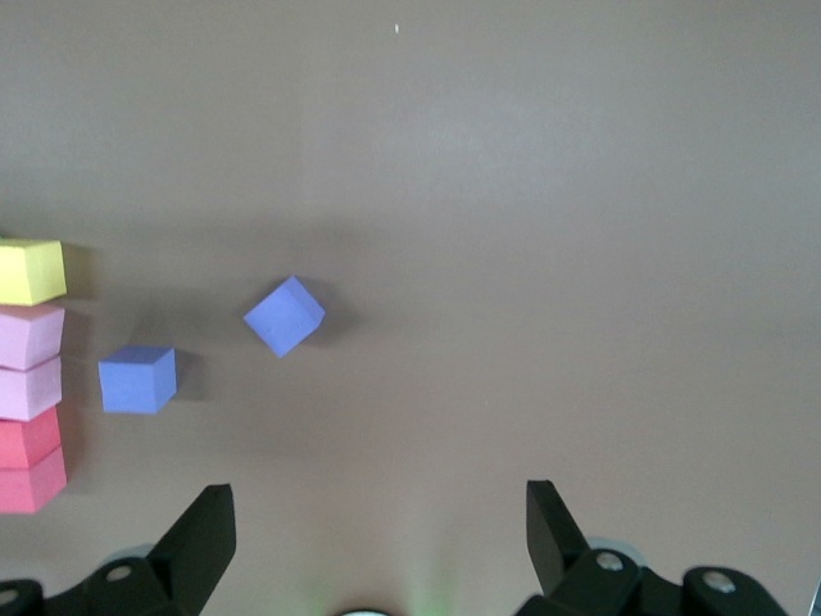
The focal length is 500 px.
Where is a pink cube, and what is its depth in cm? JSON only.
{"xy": [27, 488], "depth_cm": 59.1}
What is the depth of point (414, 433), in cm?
65.4
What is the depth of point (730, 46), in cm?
54.8
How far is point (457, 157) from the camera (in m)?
0.568
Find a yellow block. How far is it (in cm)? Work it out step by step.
Position in the image: (32, 272)
Opposite edges: (33, 240), (33, 304)
Apparent size = 304 − 240 = 64 px
True size ≈ 7.0 cm
Depth = focal length × true size ÷ apparent size = 500 × 7.0 ÷ 64 = 54.7 cm
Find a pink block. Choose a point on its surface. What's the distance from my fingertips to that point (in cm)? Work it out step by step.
Where the fingertips would meet: pixel (380, 490), depth ≈ 16.4 cm
Pink block: pixel (30, 330), depth ≈ 54.5 cm
Ahead = object depth − fingertip depth = 54.5 − 16.4 = 38.1 cm
Right of the fingertips ≈ -41.5 cm
Down from the fingertips ≈ -3.7 cm
Distance = √(ahead² + right² + down²) = √(38.1² + (-41.5)² + (-3.7)²) = 56.5 cm
